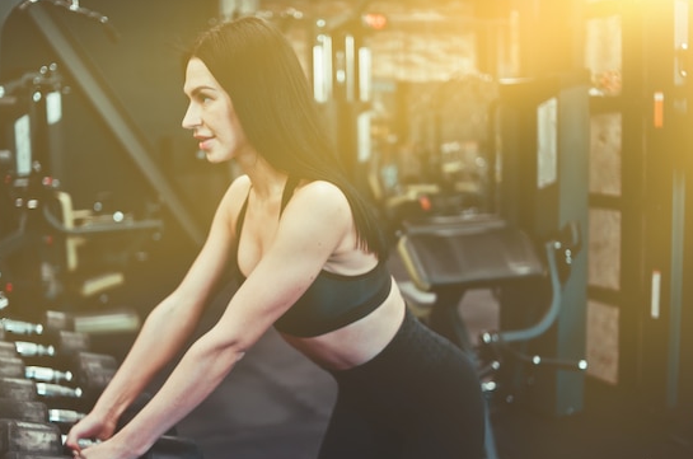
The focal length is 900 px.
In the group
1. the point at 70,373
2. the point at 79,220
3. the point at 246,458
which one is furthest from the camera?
the point at 79,220

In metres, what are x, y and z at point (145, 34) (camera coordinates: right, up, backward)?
(-2.07, 2.01, -9.37)

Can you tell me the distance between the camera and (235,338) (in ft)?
4.52

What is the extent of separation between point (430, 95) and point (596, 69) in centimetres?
799

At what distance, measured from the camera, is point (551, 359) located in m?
3.52

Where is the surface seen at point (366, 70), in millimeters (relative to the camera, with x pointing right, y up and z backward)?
(213, 1663, -9486)

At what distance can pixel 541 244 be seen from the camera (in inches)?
136

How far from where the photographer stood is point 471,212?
950 centimetres

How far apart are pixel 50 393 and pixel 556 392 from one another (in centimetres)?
202

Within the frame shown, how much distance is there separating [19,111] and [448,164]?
623cm

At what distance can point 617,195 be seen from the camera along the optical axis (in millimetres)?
3734

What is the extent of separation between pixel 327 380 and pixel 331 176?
2.89m

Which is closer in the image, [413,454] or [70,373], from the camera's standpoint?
[413,454]

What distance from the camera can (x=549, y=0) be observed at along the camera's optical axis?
3.60 meters

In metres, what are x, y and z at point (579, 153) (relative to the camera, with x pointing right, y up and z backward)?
(0.90, 0.29, -3.48)

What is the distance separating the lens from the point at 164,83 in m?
9.47

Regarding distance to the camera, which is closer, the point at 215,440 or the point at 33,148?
the point at 215,440

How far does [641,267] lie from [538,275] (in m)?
0.56

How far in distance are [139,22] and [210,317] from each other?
14.6 feet

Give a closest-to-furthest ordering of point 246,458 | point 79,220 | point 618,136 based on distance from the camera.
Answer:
point 246,458
point 618,136
point 79,220

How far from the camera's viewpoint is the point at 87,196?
9.43m

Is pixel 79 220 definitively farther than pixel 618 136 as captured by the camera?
Yes

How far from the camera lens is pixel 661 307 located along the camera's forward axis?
3516 millimetres
